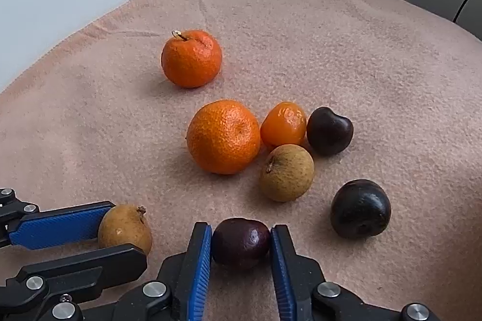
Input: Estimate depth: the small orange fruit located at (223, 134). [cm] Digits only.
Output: 13.7
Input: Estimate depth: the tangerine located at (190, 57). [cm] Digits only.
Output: 17.8
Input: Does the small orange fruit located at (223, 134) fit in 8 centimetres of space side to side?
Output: yes
